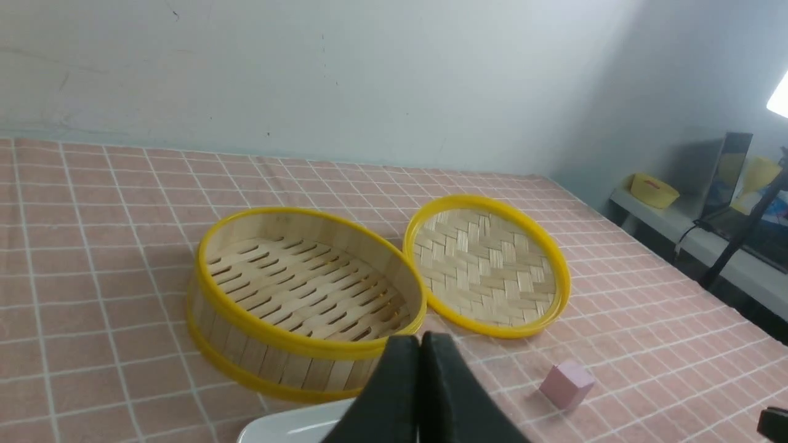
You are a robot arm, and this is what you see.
The width across the pink cube at x=567, y=383 works out to 5.0 cm.
The distance between the lens and the pink cube at x=567, y=383 is 57.5 cm.
